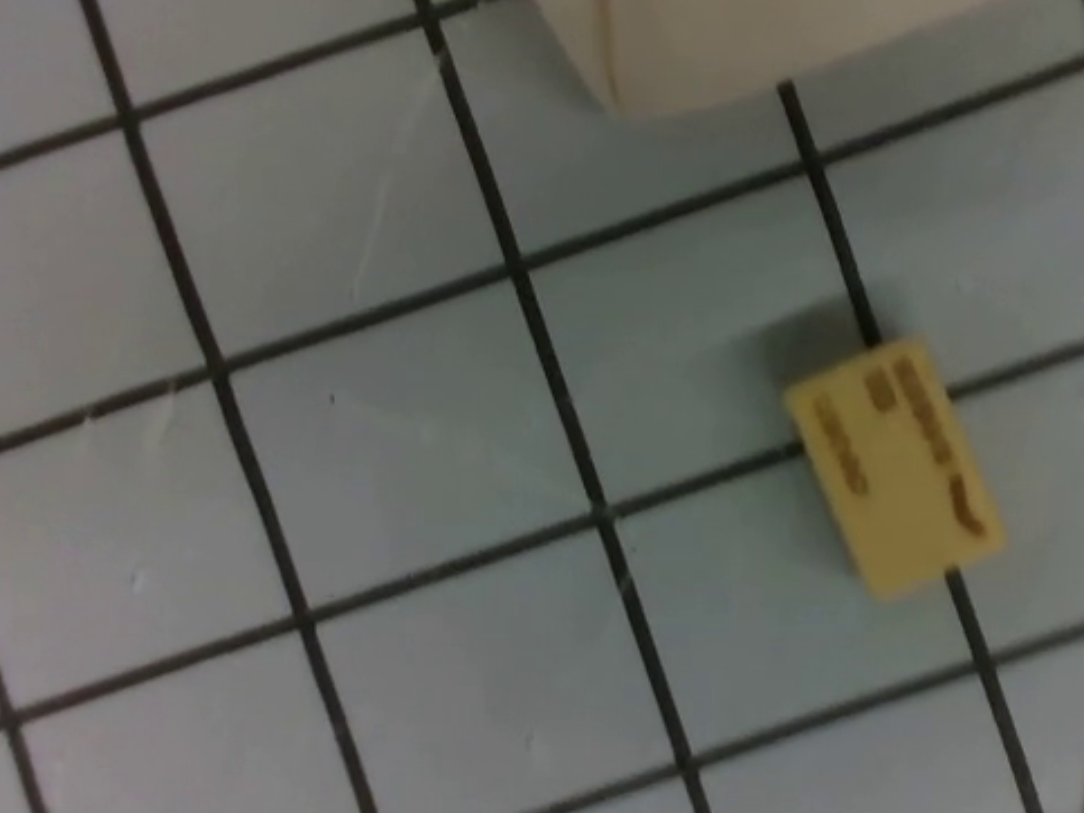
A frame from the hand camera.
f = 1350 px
Let me know the length of the eraser. (Unit: centimetres) Answer in JSON.
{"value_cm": 4}
I'd like to know the width of the eraser. (Unit: centimetres) Answer in JSON.
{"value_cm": 2}
